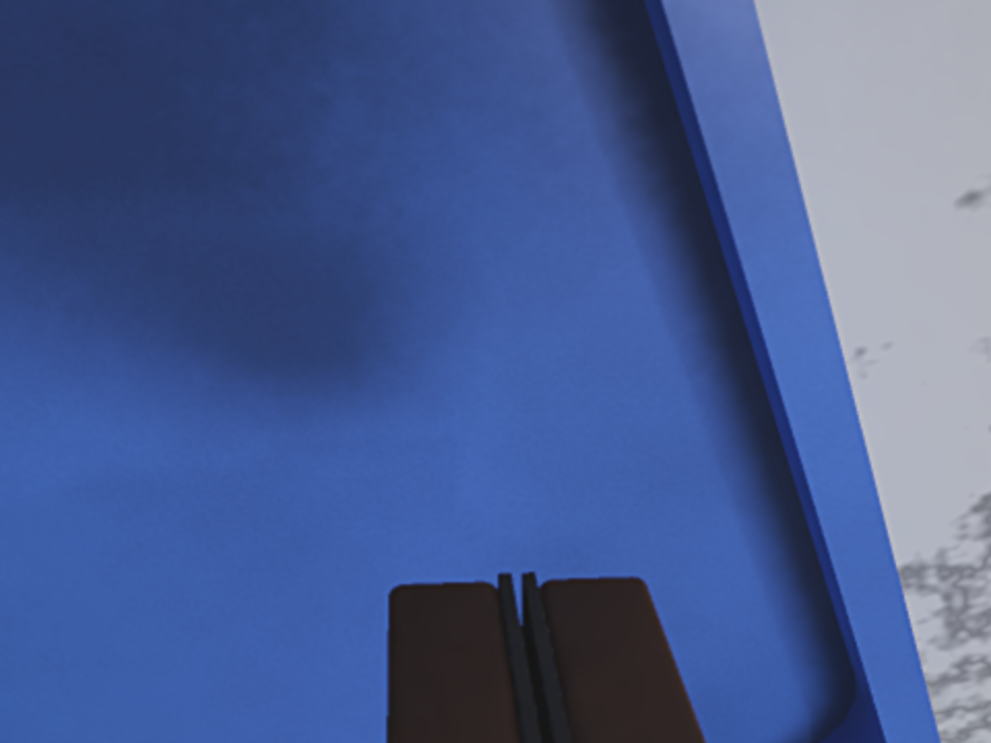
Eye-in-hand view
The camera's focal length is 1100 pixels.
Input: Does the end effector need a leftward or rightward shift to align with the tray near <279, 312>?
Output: left
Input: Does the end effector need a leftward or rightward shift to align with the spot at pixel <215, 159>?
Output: left
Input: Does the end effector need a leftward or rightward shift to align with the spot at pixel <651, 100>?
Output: right
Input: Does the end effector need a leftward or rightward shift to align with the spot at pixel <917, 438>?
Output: right
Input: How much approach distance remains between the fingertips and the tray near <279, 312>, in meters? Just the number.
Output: 0.045
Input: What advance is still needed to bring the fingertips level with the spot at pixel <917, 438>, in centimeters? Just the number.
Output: 5.5
